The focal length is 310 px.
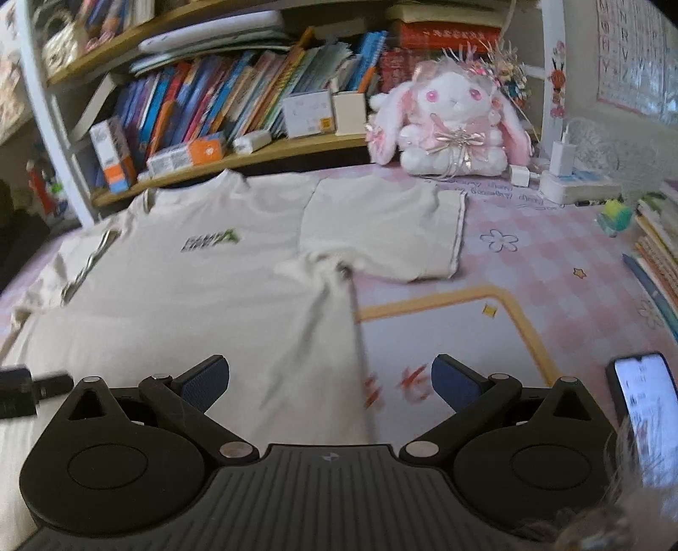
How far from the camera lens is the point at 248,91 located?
0.478 m

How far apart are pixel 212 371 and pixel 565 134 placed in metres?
0.465

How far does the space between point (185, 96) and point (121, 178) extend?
193mm

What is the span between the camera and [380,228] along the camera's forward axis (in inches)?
12.62

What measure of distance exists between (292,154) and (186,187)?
0.208 metres

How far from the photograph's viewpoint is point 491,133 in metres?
0.356

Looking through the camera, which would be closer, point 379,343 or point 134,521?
point 134,521

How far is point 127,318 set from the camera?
0.890ft

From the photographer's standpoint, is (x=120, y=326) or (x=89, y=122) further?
(x=89, y=122)

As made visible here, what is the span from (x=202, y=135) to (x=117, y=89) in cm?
21.4

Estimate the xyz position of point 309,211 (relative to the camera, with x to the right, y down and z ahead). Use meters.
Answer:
(-0.022, -0.084, 0.373)

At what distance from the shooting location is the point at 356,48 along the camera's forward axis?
1.473ft

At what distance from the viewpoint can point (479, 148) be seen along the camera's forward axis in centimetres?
36.7

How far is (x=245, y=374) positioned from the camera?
21.1 cm

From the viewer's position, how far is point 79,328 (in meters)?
0.269

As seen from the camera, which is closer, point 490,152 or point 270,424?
point 270,424

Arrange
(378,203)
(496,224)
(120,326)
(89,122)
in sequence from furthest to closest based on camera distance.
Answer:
(89,122), (378,203), (496,224), (120,326)

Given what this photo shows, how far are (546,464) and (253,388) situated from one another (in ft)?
0.615

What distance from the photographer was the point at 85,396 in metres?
0.065

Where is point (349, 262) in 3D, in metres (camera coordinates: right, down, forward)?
(0.019, -0.016, 0.271)

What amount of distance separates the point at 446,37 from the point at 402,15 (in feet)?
0.293

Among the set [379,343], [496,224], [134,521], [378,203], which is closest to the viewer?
[134,521]

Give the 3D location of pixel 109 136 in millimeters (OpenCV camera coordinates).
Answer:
(-388, -258, 420)
